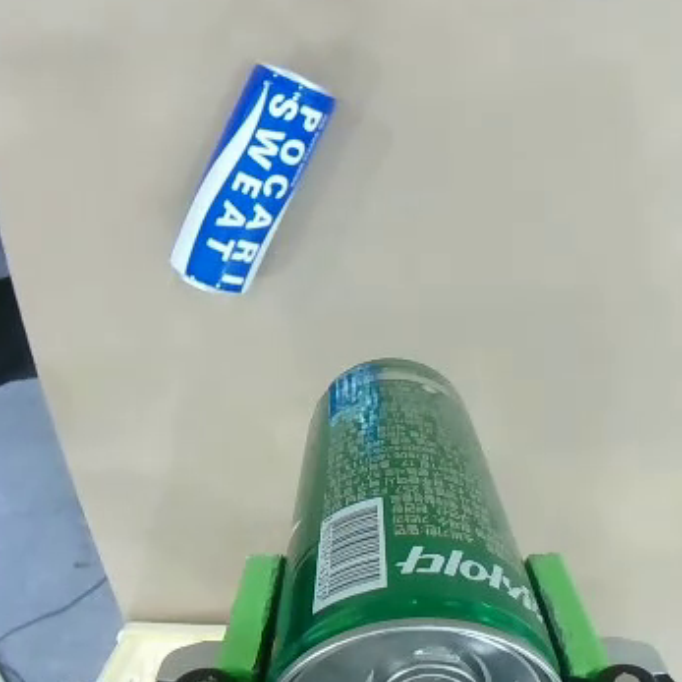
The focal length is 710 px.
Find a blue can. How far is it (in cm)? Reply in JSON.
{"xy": [280, 118], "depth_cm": 36.3}
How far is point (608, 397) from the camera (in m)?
0.449
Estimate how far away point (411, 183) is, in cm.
41.6
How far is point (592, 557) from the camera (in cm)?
49.2
